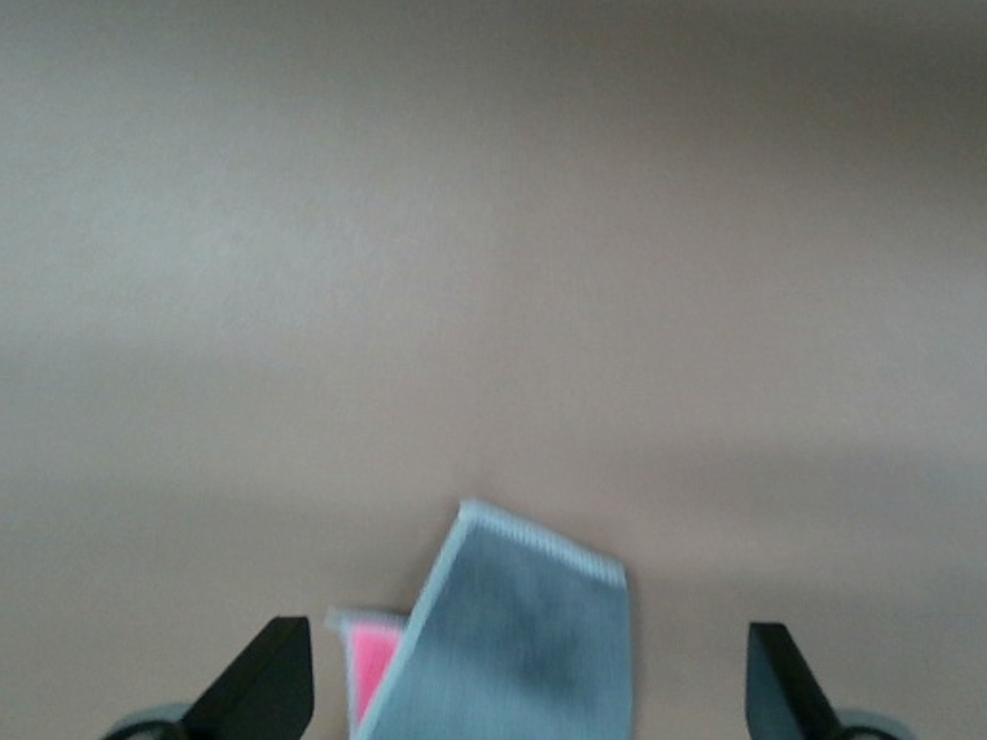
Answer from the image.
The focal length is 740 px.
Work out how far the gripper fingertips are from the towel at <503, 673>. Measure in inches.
Distance is 7.0 in.
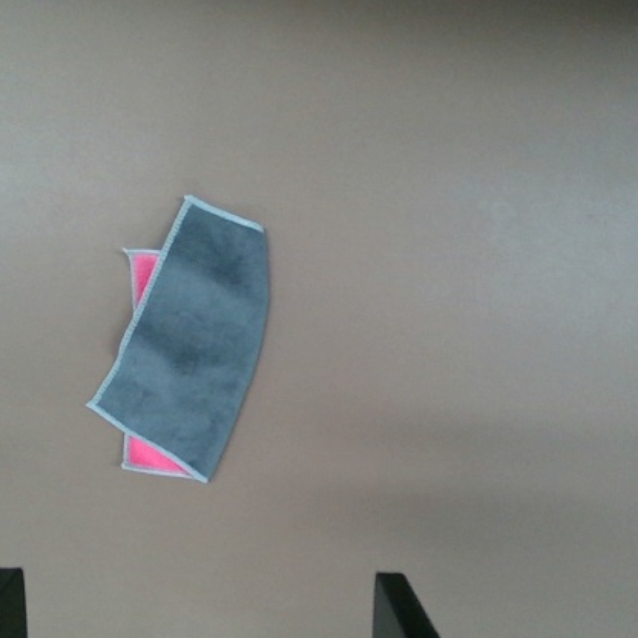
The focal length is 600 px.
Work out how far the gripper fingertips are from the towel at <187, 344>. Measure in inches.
Distance is 16.2 in.
